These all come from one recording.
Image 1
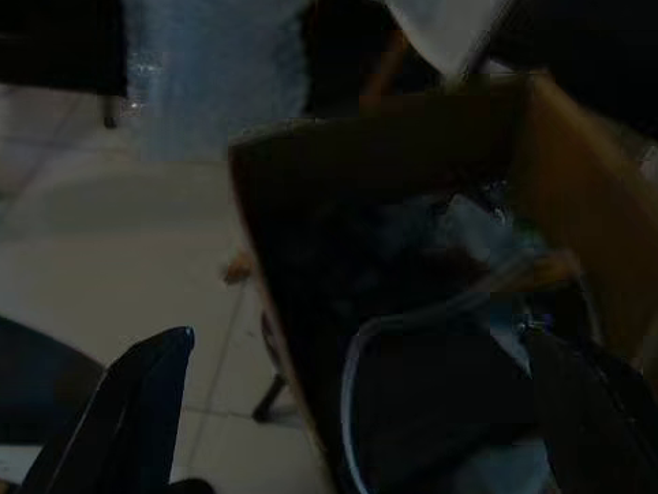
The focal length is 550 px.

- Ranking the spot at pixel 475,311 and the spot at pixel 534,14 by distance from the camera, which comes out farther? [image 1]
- The spot at pixel 534,14.
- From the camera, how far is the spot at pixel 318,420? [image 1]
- 394 mm.
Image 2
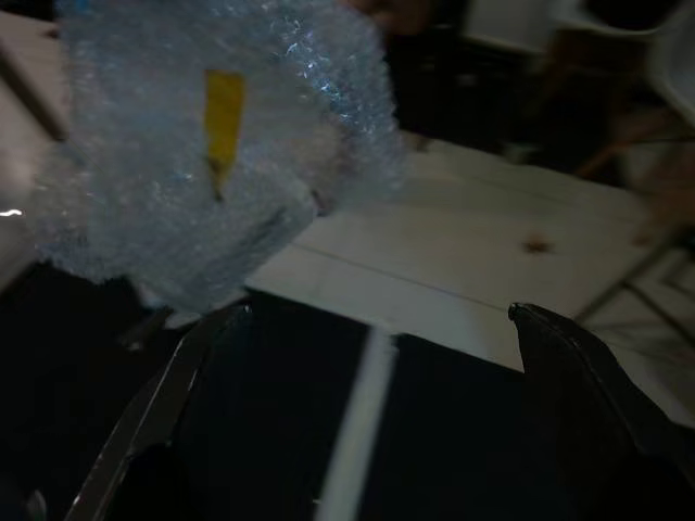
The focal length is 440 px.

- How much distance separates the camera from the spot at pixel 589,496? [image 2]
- 76 mm.
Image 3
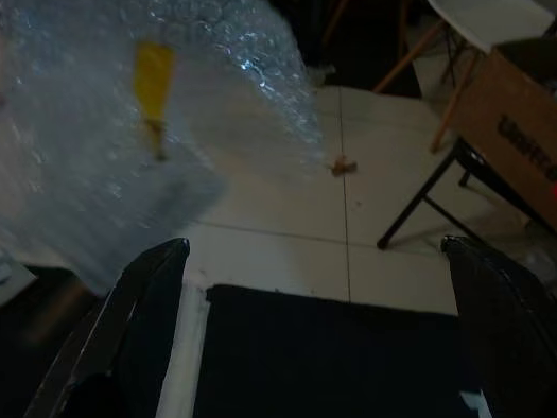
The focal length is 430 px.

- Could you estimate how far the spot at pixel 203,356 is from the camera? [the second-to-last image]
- 82 mm.
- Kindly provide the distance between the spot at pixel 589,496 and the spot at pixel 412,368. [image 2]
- 914 mm.
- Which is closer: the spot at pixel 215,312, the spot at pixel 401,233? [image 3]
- The spot at pixel 215,312.
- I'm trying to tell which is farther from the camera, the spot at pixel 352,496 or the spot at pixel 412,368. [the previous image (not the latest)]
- The spot at pixel 412,368.
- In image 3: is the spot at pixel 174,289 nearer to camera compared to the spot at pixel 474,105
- Yes.
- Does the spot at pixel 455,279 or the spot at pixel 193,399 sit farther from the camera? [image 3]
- The spot at pixel 193,399.
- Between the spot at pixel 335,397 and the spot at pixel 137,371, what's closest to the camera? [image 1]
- The spot at pixel 137,371.
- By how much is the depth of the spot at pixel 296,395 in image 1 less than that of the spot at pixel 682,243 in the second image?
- 462 mm.
